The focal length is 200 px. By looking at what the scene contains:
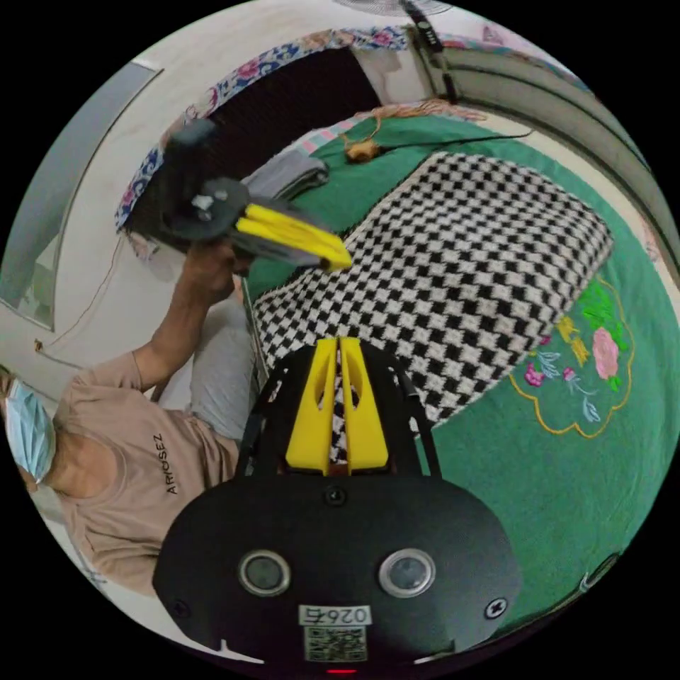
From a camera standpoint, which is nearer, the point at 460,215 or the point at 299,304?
the point at 460,215

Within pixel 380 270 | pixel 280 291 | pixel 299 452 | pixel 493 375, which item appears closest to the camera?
pixel 299 452

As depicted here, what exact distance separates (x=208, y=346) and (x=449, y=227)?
1.835 ft

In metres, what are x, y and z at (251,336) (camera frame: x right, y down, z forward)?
(-0.216, -0.025, 0.452)

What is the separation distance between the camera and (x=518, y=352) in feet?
0.596

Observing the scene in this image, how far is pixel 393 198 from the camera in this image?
0.300 meters

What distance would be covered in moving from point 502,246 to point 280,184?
648 millimetres

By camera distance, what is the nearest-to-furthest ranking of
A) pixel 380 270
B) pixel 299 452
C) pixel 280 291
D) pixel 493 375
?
pixel 299 452 < pixel 493 375 < pixel 380 270 < pixel 280 291

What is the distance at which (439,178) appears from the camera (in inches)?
9.56

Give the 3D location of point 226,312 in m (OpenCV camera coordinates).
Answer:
(-0.301, -0.088, 0.467)

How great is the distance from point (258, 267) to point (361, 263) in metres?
0.339

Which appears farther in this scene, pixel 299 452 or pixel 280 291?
pixel 280 291

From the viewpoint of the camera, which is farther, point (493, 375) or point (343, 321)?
point (343, 321)

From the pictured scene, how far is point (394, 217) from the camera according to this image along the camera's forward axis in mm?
296

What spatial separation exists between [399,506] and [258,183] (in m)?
0.894

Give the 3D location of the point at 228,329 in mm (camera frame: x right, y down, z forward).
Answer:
(-282, -41, 450)

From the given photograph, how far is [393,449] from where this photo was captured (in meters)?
0.064

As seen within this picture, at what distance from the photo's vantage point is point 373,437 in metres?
0.067

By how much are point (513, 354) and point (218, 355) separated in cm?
55.8

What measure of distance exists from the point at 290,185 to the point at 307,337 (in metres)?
0.520

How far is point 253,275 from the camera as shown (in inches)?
19.85

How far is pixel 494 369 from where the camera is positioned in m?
0.195

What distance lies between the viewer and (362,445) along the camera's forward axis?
0.065 m
